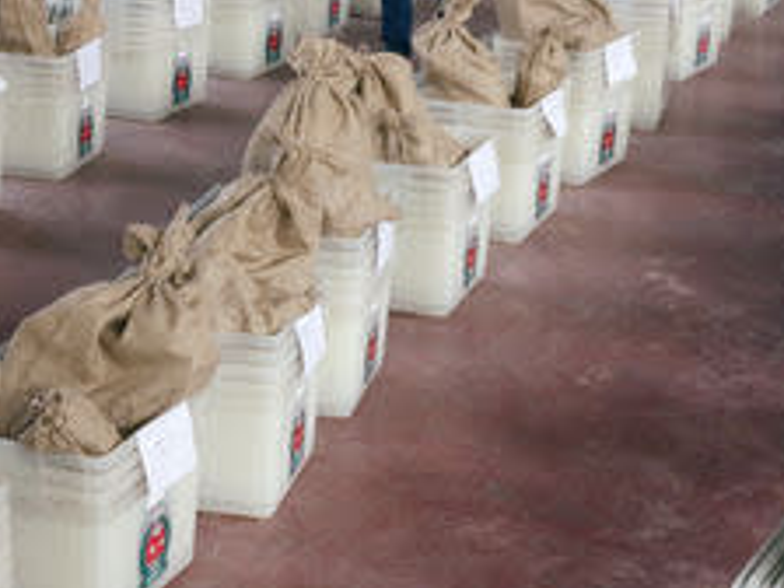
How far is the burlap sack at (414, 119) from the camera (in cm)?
480.3
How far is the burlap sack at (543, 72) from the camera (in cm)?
546.5
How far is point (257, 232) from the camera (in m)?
3.881
